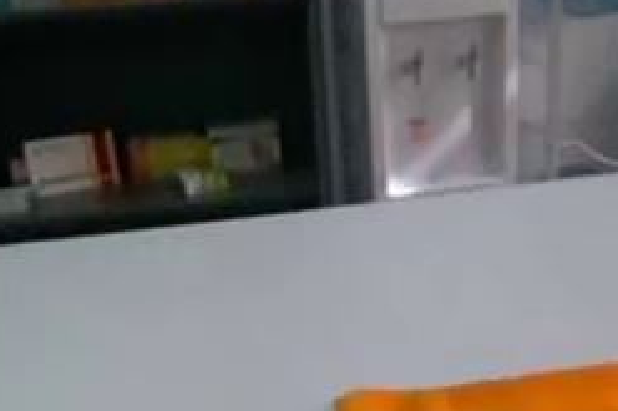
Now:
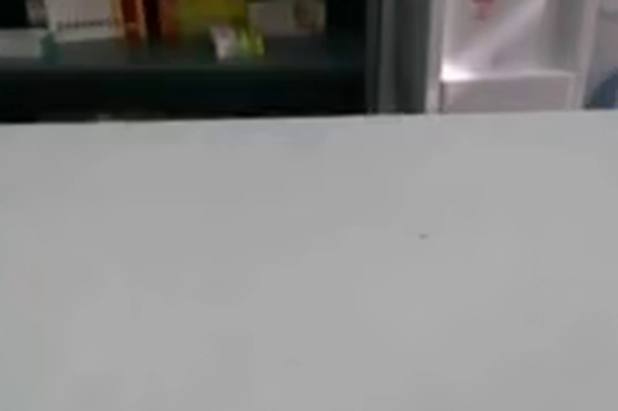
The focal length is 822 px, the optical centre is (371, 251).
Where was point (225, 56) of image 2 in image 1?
[193, 193]
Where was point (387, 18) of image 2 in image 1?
[335, 148]
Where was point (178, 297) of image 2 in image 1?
[199, 331]
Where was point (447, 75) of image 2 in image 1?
[392, 191]
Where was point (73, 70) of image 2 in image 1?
[56, 219]
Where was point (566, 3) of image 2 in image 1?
[489, 119]
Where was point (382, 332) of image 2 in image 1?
[340, 336]
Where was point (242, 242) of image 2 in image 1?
[239, 296]
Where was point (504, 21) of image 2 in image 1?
[437, 139]
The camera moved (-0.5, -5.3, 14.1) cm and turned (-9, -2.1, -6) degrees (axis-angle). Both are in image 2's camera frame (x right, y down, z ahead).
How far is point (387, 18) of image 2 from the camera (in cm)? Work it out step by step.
Match in image 1: (335, 148)
Lens distortion: small
Without the rotation = (335, 148) rotated by (9, 2.1, 6) degrees = (383, 12)
Disparity in y = 12 - 18 = -6 px, too small to triangulate
Depth ≈ 152.2 cm
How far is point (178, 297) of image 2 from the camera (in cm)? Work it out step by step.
Match in image 1: (199, 331)
Lens distortion: small
Without the rotation = (199, 331) rotated by (9, 2.1, 6) degrees = (230, 185)
Disparity in y = 185 - 297 = -112 px
Pixels from centre = 185 - 251 = -66 px
Depth = (focal length × move down - pixels from centre × move ahead) / disparity = (822 × (-5.3) - (-66) × 14.1) / (-112) = (-4356.6 - (-930.6)) / (-112) = -3426 / (-112) = 30.6 cm
